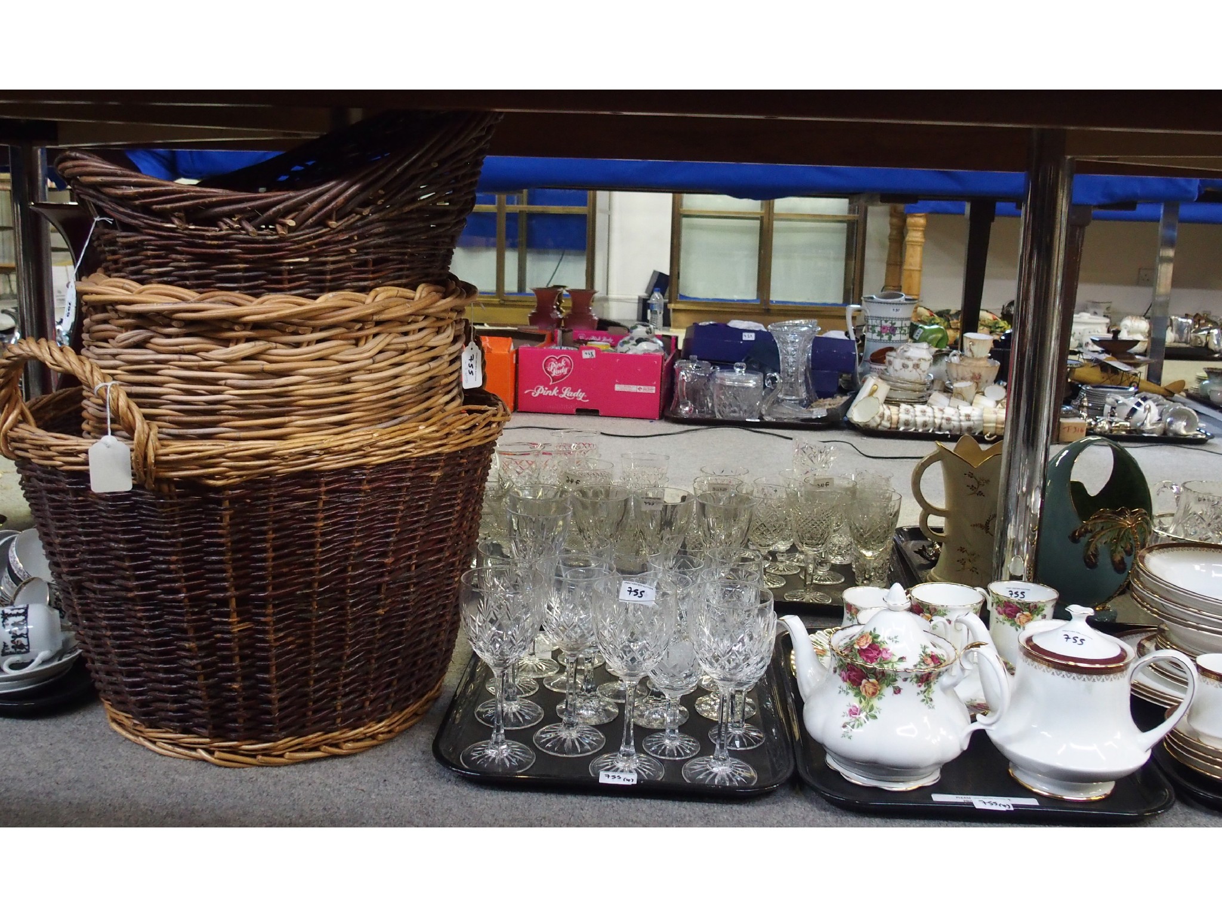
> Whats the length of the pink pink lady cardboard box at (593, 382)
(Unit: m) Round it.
0.40 metres
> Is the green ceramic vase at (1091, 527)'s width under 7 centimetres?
no
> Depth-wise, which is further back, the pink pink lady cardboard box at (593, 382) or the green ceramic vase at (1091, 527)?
the pink pink lady cardboard box
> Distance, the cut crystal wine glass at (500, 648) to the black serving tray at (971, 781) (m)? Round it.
0.48 metres
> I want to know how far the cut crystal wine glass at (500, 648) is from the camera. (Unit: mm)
1576 millimetres
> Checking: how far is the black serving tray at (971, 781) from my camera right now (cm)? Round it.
153 centimetres
